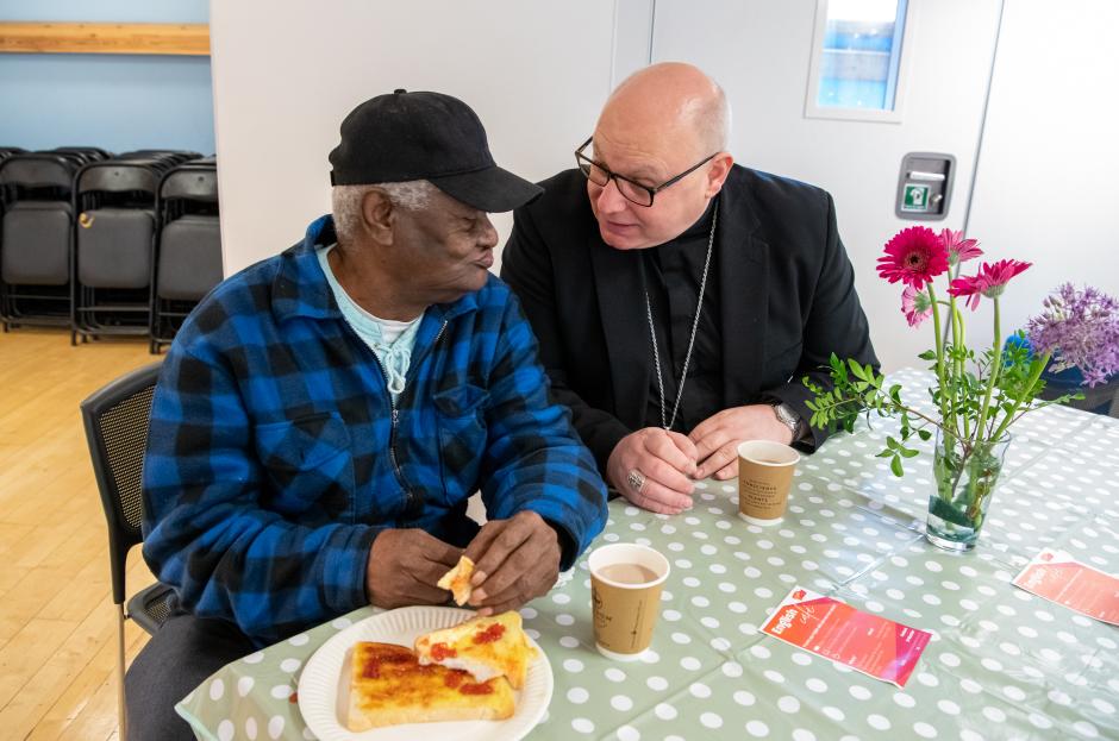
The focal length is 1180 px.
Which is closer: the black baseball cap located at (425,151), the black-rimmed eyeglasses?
That would be the black baseball cap.

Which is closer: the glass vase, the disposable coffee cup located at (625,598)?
That would be the disposable coffee cup.

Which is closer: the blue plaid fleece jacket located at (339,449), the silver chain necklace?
That would be the blue plaid fleece jacket.

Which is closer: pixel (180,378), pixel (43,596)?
That would be pixel (180,378).

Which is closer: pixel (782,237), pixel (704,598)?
That would be pixel (704,598).

